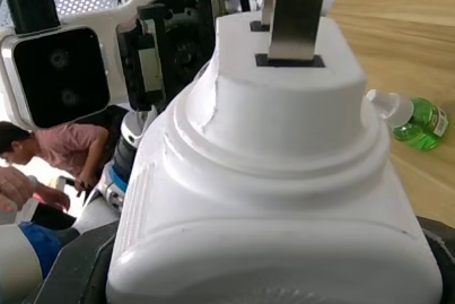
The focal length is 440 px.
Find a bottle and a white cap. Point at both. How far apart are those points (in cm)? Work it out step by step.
Bottle: pixel (417, 122), depth ≈ 42.5 cm
White cap: pixel (394, 107), depth ≈ 41.6 cm
Gap in the image plane ≈ 2.9 cm
Depth gap = 42.5 − 41.6 = 0.9 cm
Total distance = √(gap in the image plane² + depth gap²) = √(2.9² + 0.9²) = 3.0 cm
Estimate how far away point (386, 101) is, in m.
0.416
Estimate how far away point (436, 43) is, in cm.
50.6
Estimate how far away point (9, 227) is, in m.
0.333
